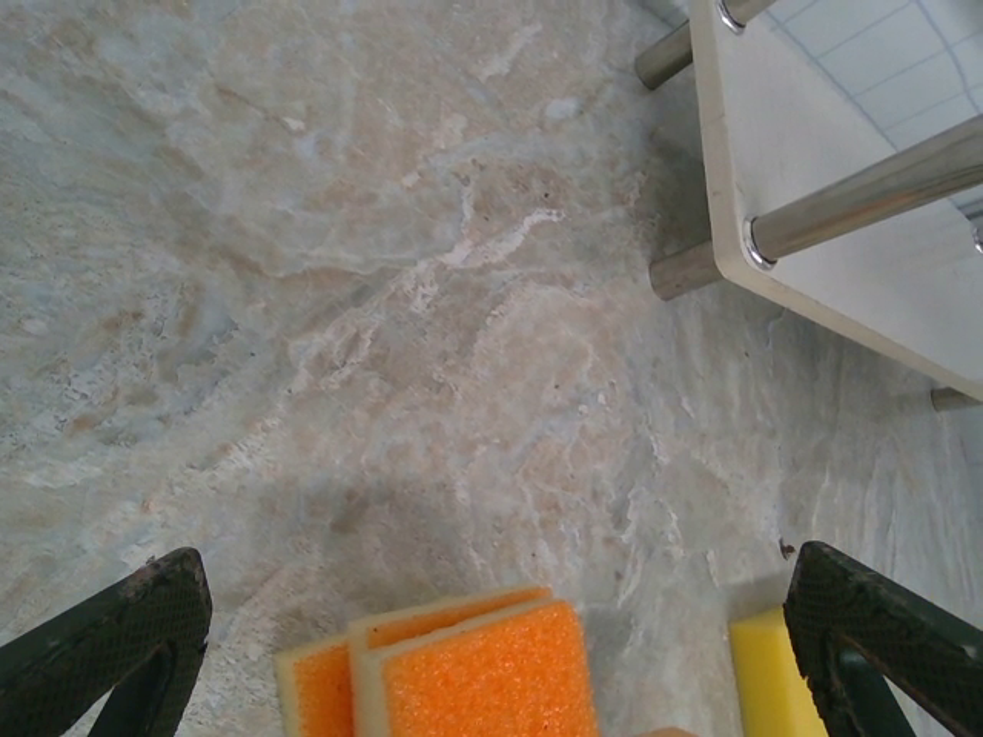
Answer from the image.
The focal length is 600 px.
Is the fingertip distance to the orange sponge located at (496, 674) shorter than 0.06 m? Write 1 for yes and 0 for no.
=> 0
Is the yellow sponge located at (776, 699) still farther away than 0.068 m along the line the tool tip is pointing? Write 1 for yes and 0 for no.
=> 1
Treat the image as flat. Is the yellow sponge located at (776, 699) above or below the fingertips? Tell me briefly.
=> The yellow sponge located at (776, 699) appears below the fingertips in the image.
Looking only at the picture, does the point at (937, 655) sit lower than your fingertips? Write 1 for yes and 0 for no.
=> 1.
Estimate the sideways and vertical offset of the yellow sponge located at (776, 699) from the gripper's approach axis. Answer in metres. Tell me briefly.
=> Move the gripper 0.150 m right and 0.227 m down.
